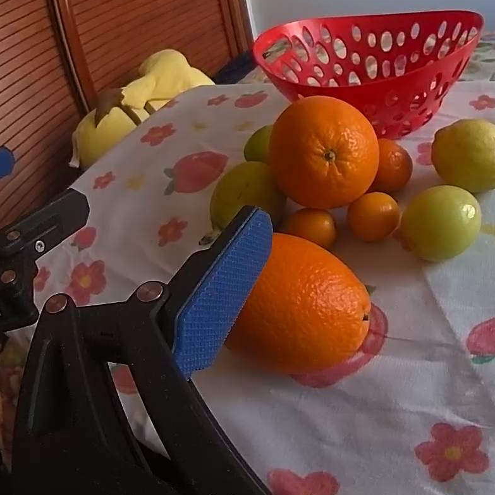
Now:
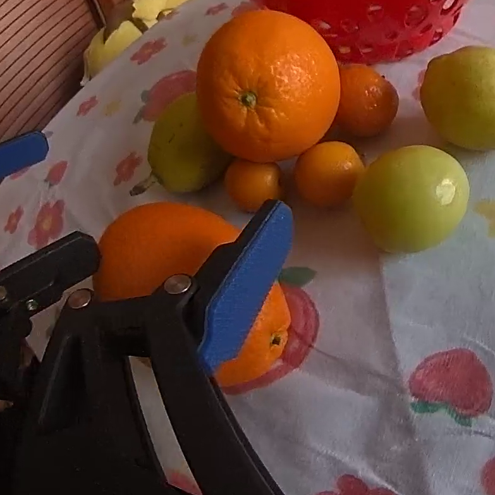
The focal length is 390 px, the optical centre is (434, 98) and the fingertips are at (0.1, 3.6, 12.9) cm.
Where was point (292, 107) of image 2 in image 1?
[360, 161]
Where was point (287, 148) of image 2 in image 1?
[350, 194]
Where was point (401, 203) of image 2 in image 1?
[439, 222]
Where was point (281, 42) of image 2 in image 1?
[347, 116]
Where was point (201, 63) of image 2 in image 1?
[277, 133]
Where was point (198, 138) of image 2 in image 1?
[265, 195]
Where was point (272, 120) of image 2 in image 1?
[347, 170]
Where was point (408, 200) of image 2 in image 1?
[444, 219]
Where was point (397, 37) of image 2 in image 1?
[402, 118]
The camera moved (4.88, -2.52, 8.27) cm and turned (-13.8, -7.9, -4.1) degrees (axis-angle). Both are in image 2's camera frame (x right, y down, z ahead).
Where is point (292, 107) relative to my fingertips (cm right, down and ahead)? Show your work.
In image 1: (360, 161)
Lens distortion: small
With the camera's turn undone = (360, 161) rotated by (13.8, 7.9, 4.1) degrees = (414, 63)
Parallax in x = 414 - 292 = 122 px
Pixels from centre = 414 - 434 = -20 px
Depth = (focal length · move right - pixels from centre · move ahead) / parallax = (390 · 4.88 - (-20) · 8.27) / 122 = (1903.2 - (-165.4)) / 122 = 2068.6 / 122 = 17.0 cm
Right of the camera ≈ -6.4 cm
Down from the camera ≈ 0.4 cm
Offset = (right, down, depth) - fingertips = (-6.4, 0.4, 17.0) - (0.1, 3.6, 12.9) = (-6.5, -3.2, 4.1) cm
Would closing now pinch that exact spot? no
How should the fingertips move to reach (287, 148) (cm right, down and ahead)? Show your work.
In image 1: (350, 194)
Lens distortion: small
With the camera's turn undone = (350, 194) rotated by (13.8, 7.9, 4.1) degrees = (404, 93)
Parallax in x = 404 - 287 = 117 px
Pixels from centre = 404 - 434 = -30 px
Depth = (focal length · move right - pixels from centre · move ahead) / parallax = (390 · 4.88 - (-30) · 8.27) / 117 = (1903.2 - (-248.1)) / 117 = 2151.3 / 117 = 18.4 cm
Right of the camera ≈ -7.3 cm
Down from the camera ≈ 2.5 cm
Offset = (right, down, depth) - fingertips = (-7.3, 2.5, 18.4) - (0.1, 3.6, 12.9) = (-7.4, -1.1, 5.5) cm
Would closing now pinch that exact spot? no
